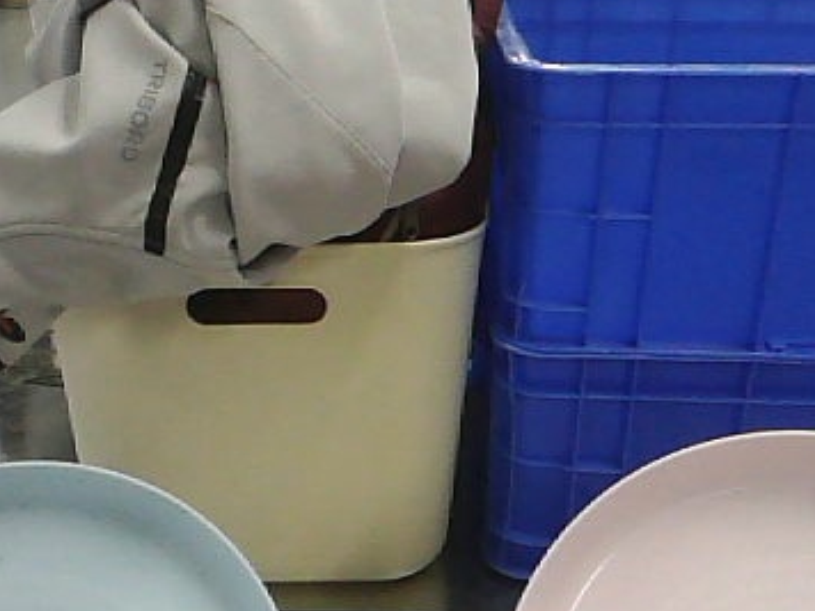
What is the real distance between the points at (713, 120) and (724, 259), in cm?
7.7
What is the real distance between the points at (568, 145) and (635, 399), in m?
0.153
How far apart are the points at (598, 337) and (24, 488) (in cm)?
34.9
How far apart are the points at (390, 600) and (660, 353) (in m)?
0.226
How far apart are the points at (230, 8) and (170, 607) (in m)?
0.256
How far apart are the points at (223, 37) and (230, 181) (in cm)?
6.1
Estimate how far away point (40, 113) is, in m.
0.527
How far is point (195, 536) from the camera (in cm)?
39.9
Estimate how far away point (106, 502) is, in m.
0.404
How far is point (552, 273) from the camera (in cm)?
62.4
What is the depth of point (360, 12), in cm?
52.2
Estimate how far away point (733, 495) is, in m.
0.369
